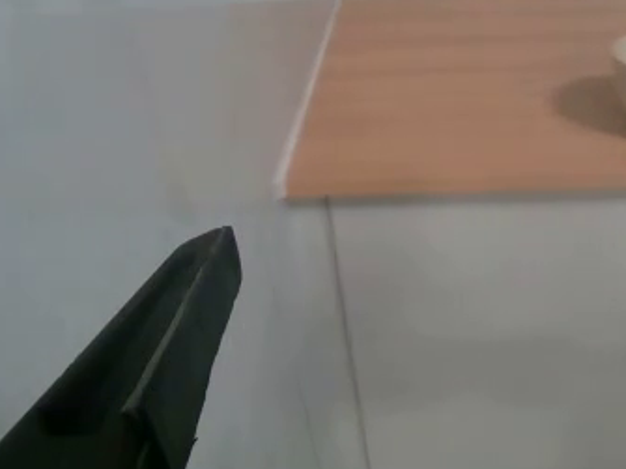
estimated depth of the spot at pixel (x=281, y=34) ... 56.4 centimetres.
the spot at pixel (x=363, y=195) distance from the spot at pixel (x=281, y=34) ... 16.4 centimetres.
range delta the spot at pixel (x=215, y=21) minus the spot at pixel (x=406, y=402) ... -32.0 centimetres.
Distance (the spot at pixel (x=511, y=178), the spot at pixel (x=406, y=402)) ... 34.9 centimetres.
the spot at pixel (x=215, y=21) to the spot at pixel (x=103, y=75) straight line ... 14.7 centimetres.
